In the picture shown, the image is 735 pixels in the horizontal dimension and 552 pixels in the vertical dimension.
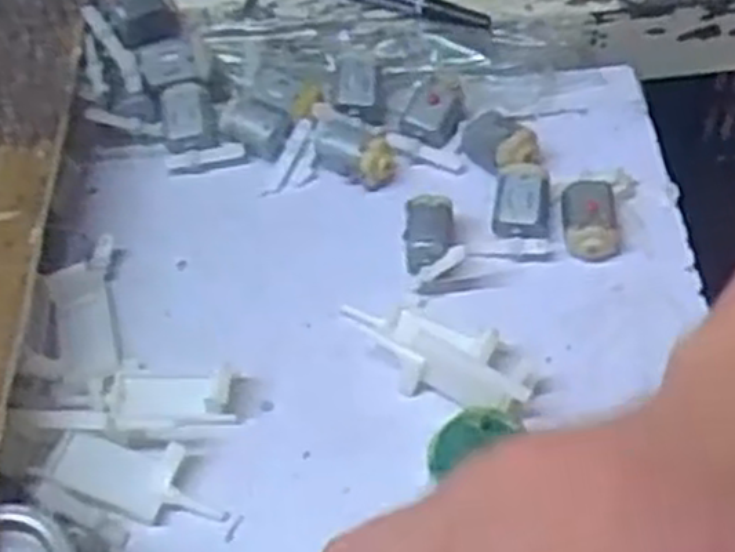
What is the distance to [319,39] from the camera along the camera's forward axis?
452 millimetres

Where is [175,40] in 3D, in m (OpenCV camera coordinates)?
(-0.076, -0.093, 0.434)

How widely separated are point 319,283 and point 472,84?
10.8 centimetres

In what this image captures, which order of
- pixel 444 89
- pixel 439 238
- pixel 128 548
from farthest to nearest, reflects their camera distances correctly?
pixel 444 89, pixel 439 238, pixel 128 548

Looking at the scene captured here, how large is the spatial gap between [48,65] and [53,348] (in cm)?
11.2

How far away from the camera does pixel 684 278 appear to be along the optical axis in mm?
381

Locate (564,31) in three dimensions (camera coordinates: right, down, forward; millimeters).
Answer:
(82, -102, 447)

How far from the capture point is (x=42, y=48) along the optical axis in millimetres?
419

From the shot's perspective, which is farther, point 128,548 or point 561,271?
point 561,271

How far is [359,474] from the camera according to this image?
345mm

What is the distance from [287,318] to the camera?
1.268ft

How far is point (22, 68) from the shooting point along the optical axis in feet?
1.360

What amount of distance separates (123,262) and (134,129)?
0.201ft

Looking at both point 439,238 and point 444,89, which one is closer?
point 439,238

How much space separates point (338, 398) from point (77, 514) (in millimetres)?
88

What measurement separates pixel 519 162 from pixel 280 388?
0.120 m

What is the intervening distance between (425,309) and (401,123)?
82mm

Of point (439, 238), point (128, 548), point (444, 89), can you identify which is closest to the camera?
point (128, 548)

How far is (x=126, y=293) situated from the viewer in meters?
0.396

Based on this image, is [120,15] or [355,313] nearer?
[355,313]

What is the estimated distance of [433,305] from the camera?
1.249 feet

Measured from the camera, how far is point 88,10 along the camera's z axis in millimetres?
437

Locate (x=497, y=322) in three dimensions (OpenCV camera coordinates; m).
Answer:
(0.045, 0.016, 0.378)
